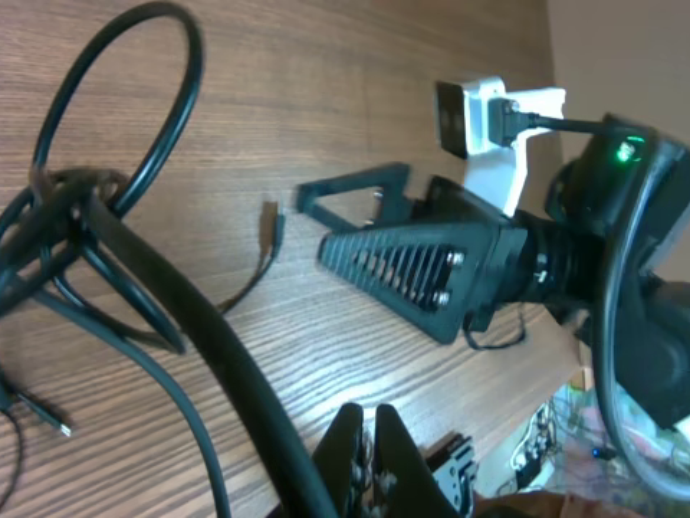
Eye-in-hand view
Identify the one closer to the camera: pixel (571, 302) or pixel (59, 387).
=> Pixel (571, 302).
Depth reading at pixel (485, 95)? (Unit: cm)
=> 23.4 cm.
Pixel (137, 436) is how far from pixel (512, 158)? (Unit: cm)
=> 30.5 cm.
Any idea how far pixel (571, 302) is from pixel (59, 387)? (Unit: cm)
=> 31.5 cm.
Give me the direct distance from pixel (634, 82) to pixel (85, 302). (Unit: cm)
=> 77.3 cm.
